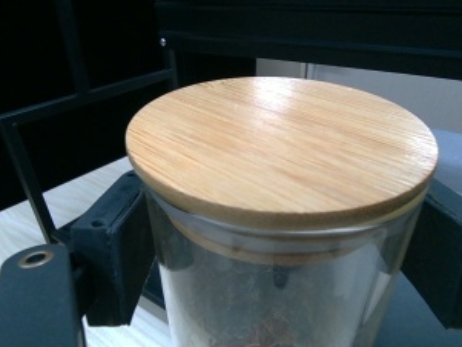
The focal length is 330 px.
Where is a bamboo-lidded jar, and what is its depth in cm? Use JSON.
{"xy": [284, 163], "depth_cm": 6.4}
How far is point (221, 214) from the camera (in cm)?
5.4
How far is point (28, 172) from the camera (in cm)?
29.5
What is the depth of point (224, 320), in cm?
6.6
